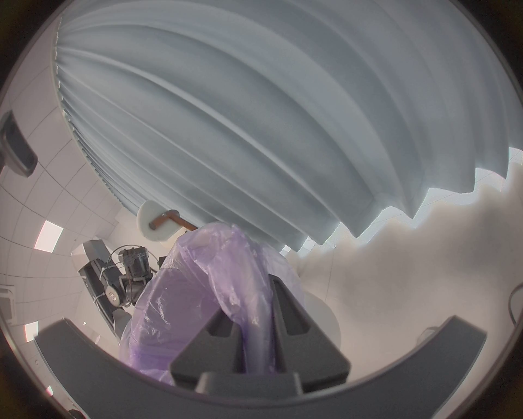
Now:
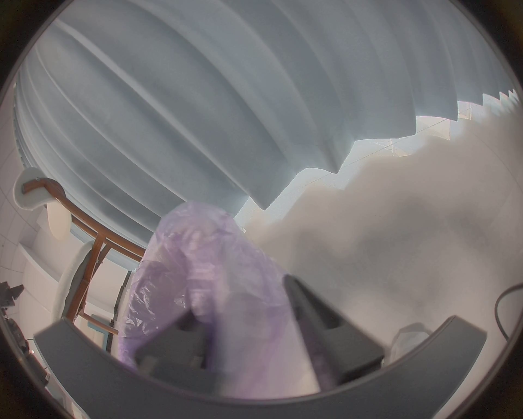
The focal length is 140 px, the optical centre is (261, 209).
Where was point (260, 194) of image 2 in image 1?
[354, 227]
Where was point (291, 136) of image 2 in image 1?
[382, 187]
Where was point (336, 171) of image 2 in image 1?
[412, 216]
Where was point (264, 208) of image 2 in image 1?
[356, 236]
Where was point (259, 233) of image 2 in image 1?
[350, 252]
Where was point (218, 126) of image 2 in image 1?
[336, 187]
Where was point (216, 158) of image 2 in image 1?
[332, 208]
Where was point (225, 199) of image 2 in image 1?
[324, 224]
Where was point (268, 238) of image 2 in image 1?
[358, 257]
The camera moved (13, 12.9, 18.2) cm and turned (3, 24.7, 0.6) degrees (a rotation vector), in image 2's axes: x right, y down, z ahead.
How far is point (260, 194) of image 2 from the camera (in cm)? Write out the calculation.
Same point in image 1: (354, 227)
Lens distortion: too large to triangulate
Depth by eye ≈ 37.2 cm
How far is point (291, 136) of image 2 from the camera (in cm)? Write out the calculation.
Same point in image 1: (382, 187)
Lens distortion: too large to triangulate
Depth by eye ≈ 31.9 cm
